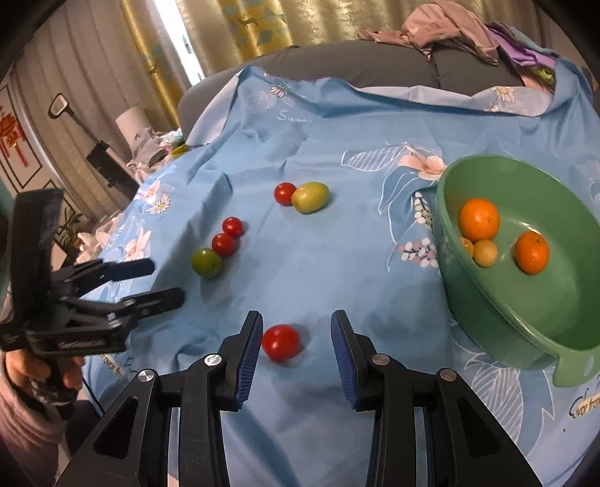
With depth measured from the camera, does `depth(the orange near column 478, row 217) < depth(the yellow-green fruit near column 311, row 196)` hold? yes
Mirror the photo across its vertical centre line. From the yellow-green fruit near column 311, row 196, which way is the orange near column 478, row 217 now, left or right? left
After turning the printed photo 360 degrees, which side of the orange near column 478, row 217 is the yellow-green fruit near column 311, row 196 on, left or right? left
